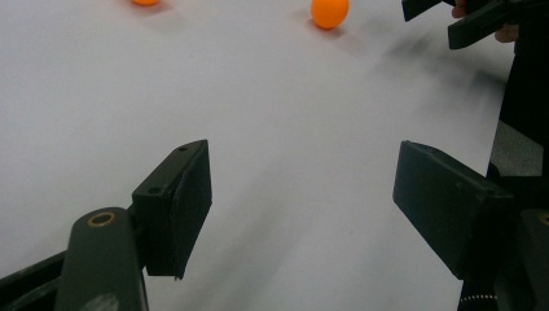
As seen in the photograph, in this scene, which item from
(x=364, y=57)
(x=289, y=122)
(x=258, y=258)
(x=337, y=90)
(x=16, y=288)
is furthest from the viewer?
(x=364, y=57)

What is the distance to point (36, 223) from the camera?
138 millimetres

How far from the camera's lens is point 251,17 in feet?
0.95

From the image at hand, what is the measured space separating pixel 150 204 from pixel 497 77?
405 millimetres

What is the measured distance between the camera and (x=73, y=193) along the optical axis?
15.0cm

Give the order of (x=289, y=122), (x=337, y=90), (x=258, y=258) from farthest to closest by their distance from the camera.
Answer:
(x=337, y=90) > (x=289, y=122) > (x=258, y=258)

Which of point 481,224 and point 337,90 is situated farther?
point 337,90

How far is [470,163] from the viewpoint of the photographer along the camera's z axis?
0.759 feet

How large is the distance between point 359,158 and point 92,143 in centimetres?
17.8

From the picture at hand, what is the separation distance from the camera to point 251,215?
0.16 meters

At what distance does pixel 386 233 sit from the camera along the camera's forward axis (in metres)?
0.18

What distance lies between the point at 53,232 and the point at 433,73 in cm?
35.2

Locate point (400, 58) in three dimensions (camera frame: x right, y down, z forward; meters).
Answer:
(0.139, -0.106, 0.307)

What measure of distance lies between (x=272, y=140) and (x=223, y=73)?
0.250ft

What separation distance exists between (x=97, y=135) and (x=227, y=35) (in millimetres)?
150

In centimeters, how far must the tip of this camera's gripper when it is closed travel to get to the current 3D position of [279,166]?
7.7

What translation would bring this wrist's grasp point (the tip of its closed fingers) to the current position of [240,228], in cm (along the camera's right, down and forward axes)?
(-2.9, 3.9, 4.6)

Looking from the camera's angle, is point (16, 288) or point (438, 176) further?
point (438, 176)

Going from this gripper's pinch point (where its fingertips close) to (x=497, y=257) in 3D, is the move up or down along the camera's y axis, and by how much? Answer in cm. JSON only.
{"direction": "down", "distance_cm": 2.4}

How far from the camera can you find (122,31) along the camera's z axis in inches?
9.25

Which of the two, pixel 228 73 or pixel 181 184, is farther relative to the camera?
pixel 228 73

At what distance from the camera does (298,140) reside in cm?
20.6

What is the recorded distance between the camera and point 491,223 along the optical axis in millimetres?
69

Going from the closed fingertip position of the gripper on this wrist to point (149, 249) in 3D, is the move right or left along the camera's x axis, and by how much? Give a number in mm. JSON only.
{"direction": "left", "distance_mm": 42}

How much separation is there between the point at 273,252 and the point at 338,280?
3.8 cm

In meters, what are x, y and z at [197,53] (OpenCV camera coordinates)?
(-0.066, -0.087, 0.239)

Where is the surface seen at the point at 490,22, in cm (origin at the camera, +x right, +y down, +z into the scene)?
(17.1, -10.6, 22.1)
